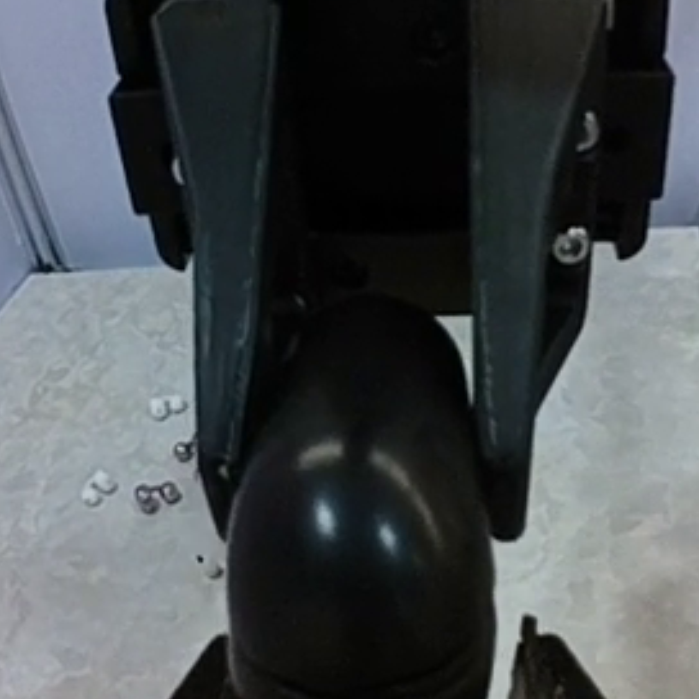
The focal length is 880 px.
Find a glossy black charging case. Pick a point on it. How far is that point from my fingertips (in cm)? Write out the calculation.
Where the fingertips would meet: at (386, 678), depth ≈ 9.3 cm
Glossy black charging case: at (361, 571), depth ≈ 7.1 cm
Forward = object depth - fingertip depth = 7.1 - 9.3 = -2.2 cm
Right of the fingertips ≈ -0.2 cm
Down from the fingertips ≈ -2.3 cm
Total distance = √(forward² + right² + down²) = √((-2.2)² + (-0.2)² + (-2.3)²) = 3.2 cm
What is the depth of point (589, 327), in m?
0.66
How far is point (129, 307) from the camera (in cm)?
81.5
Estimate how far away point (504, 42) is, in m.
0.12
